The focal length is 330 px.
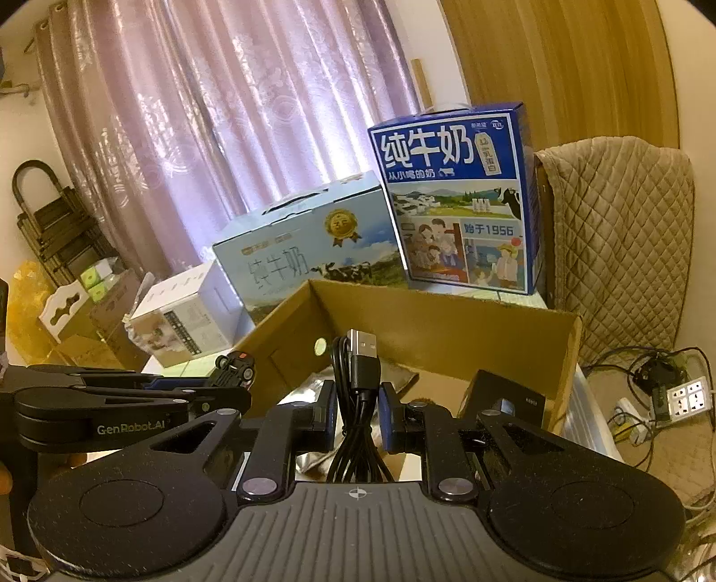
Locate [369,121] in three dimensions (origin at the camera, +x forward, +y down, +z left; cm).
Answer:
(118.3, -74.6, -4.7)

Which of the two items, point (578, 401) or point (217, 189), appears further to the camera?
point (217, 189)

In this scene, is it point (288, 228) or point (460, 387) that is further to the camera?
point (288, 228)

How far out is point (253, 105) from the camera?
1144 mm

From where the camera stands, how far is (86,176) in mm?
1312

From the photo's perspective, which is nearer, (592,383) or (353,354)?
(353,354)

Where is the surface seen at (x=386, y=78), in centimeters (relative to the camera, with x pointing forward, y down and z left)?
(106.6, -89.2, -10.9)

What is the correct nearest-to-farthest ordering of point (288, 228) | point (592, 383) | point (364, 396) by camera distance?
1. point (364, 396)
2. point (288, 228)
3. point (592, 383)

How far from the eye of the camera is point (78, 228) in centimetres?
139.6

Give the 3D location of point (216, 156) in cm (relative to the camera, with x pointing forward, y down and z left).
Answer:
(125.6, -66.7, 61.3)

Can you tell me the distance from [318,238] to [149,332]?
15.24 inches

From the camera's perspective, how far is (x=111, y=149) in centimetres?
121.4

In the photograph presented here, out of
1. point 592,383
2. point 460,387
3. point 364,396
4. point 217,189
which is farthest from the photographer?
point 217,189

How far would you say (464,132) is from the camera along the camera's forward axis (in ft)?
1.233

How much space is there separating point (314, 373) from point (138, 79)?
1.590m

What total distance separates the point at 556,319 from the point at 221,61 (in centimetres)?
147.9

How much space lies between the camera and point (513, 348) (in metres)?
0.315

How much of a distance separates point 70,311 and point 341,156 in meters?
1.424

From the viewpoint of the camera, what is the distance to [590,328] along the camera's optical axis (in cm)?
59.0

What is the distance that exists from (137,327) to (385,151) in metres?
0.551

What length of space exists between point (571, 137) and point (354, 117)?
952 millimetres

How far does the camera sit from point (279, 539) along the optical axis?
0.043 m

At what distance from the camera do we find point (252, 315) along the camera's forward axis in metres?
0.556
